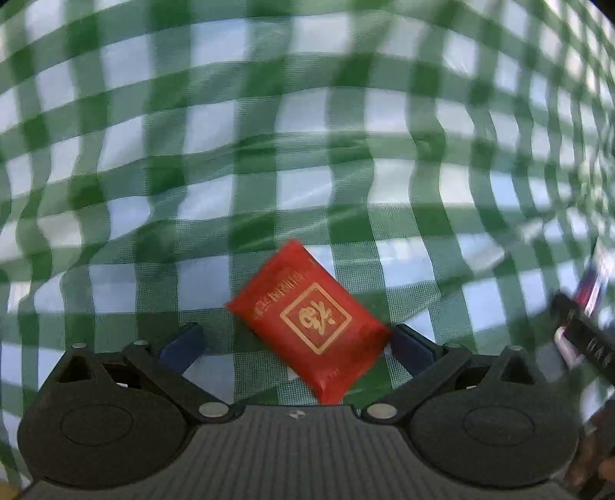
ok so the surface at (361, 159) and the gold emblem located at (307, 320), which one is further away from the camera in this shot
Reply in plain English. Of the two, the surface at (361, 159) and the gold emblem located at (307, 320), the farther is the surface at (361, 159).
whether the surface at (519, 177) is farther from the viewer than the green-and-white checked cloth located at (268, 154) Yes.
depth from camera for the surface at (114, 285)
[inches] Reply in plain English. The range from the camera to the surface at (114, 285) is 5.7 inches.
